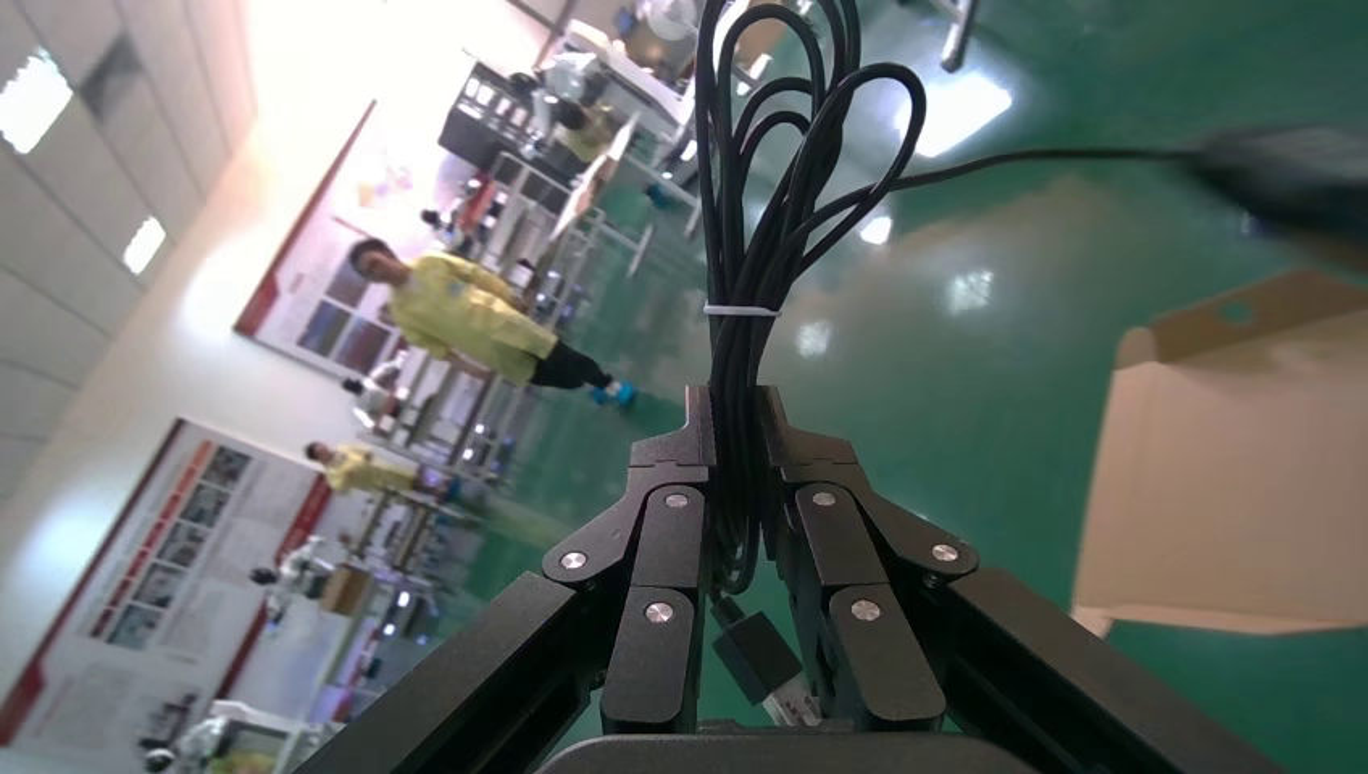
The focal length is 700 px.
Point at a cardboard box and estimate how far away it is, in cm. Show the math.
Position in the image: (1228, 500)
Edge pixels: (1220, 297), (1220, 629)
Size in pixels = 629 − 297 = 332 px
Actual size ≈ 24.7 cm
Distance = focal length × actual size ÷ size in pixels = 700 × 24.7 ÷ 332 = 52.1 cm
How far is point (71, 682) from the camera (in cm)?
468.8
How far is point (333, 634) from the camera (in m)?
5.041
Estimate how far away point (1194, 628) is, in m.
0.496
